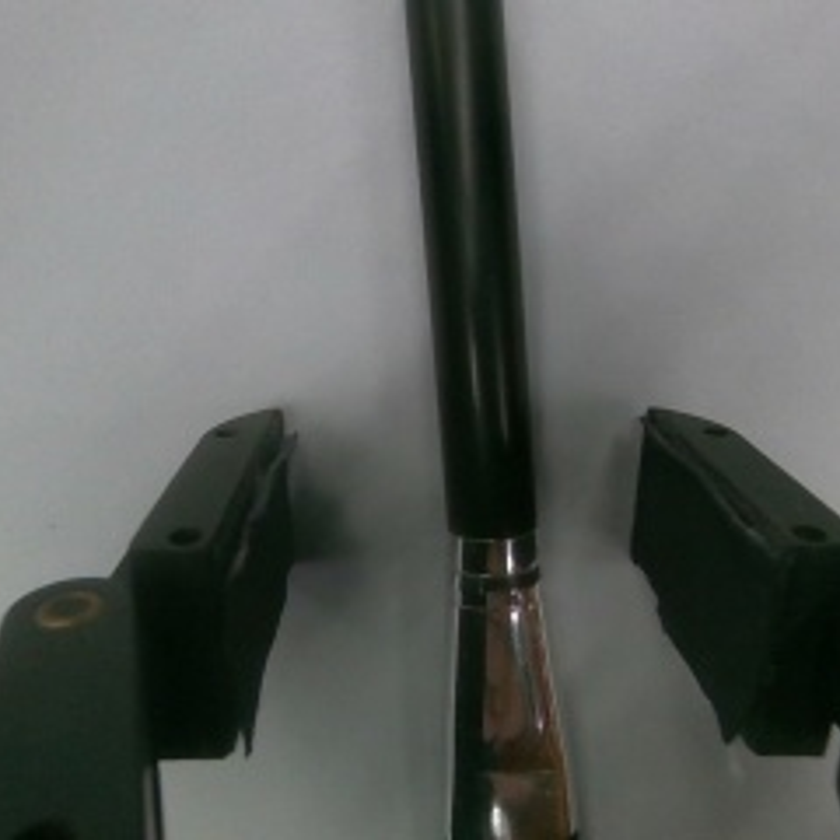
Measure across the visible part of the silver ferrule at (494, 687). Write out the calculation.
True size ≈ 1.2 cm
Edges: (453, 687), (551, 687)
Size in the image = 551 - 453 = 98 px
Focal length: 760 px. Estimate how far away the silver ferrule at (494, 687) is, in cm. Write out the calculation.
Depth = focal length · true size / size in the image = 760 · 1.2 / 98 = 9.3 cm
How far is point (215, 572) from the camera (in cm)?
6.4
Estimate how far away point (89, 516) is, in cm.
10.9
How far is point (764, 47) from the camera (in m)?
0.101
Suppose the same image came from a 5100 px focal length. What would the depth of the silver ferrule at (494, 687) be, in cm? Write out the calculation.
Depth = focal length · true size / size in the image = 5100 · 1.2 / 98 = 62.4 cm
